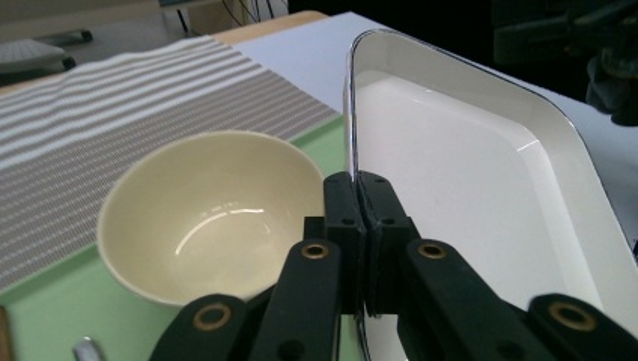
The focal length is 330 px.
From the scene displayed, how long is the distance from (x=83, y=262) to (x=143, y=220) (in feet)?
0.19

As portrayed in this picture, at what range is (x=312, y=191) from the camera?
213 mm

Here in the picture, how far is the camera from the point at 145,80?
389mm

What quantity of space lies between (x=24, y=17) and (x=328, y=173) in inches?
53.19

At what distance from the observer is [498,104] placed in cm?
19.9

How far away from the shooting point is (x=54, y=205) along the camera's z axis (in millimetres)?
250

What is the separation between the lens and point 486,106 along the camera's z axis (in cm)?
19.9

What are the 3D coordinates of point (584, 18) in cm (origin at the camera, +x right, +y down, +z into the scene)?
(16.7, -10.2, 20.4)

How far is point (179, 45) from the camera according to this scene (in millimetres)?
462

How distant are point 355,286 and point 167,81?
393mm

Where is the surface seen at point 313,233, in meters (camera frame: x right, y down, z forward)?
(-0.002, 0.014, 0.087)

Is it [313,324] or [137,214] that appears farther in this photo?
[137,214]

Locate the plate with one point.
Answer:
[482, 187]

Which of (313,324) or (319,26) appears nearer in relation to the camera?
(313,324)

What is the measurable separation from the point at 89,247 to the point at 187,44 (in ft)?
1.15

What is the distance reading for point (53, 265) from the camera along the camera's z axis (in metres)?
0.20

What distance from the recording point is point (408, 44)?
176mm

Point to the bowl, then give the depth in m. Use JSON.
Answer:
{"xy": [206, 215], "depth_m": 0.241}
